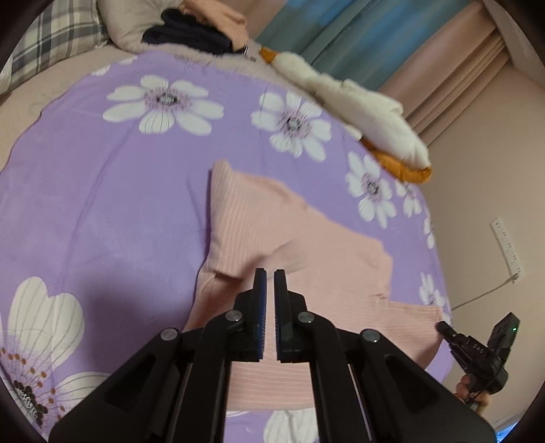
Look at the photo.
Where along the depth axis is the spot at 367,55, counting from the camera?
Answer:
89.7 cm
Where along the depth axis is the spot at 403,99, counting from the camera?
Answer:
107.7 cm
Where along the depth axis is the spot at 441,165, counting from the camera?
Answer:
118.7 cm
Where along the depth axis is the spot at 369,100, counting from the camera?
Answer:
56.8 cm
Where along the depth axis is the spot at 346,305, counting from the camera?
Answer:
25.8 cm
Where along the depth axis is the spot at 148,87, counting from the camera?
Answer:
30.4 cm
